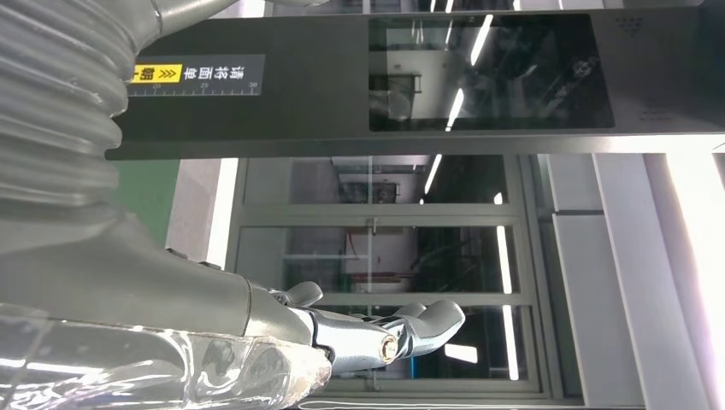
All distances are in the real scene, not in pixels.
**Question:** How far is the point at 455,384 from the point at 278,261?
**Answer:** 1683 mm

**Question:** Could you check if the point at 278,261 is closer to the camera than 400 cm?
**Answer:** yes

